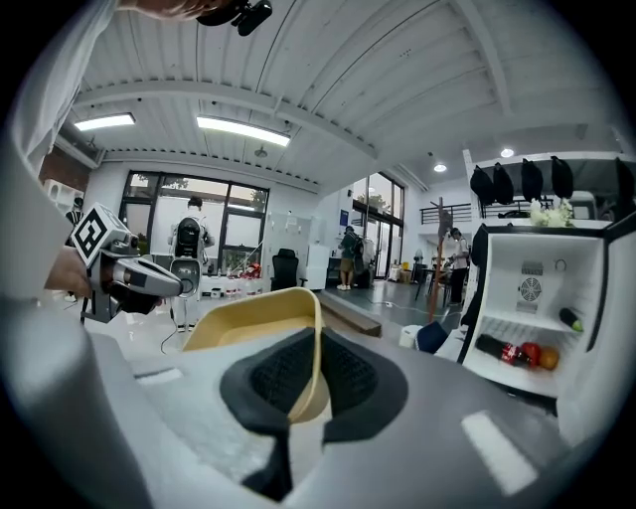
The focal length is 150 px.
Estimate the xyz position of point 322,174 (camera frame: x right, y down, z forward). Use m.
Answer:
(0.074, -1.756, 3.162)

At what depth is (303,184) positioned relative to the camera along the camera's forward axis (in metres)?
3.515

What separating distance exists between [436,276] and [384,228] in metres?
4.824

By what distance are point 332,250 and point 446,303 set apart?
303.2cm

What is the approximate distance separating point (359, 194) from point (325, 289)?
133.86 inches

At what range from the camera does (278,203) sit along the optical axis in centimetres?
340.0

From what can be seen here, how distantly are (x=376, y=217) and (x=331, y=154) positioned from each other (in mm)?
3463

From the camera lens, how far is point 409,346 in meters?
1.274

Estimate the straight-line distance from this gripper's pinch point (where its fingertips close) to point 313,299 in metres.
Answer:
0.032

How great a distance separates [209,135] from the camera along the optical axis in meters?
1.831

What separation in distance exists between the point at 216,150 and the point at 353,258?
3.765 metres

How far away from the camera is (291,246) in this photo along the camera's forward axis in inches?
122.16

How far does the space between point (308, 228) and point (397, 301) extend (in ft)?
7.973

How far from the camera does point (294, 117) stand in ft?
4.797

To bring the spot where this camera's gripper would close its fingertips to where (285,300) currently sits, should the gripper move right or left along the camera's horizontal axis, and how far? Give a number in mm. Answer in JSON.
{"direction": "left", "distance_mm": 28}

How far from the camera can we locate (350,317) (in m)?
2.198

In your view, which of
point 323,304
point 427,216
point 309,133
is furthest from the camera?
point 427,216

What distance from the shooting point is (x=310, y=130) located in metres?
1.854

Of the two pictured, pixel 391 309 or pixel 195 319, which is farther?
pixel 391 309

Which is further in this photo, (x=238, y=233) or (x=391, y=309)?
(x=238, y=233)

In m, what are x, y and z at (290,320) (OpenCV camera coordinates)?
(-0.031, 0.075, 0.154)

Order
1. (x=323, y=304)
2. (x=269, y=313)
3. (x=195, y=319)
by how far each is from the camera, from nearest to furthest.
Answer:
(x=269, y=313) < (x=195, y=319) < (x=323, y=304)

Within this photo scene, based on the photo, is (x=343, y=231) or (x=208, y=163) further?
(x=343, y=231)

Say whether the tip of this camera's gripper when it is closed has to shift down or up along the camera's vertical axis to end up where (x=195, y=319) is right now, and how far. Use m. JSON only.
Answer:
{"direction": "down", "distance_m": 0.884}

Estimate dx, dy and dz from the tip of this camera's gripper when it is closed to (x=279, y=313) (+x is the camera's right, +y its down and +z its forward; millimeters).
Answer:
(-36, 15, 49)

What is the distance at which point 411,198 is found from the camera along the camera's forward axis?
5.856 metres

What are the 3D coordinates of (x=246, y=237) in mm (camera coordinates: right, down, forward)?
(-1670, -351, 3264)
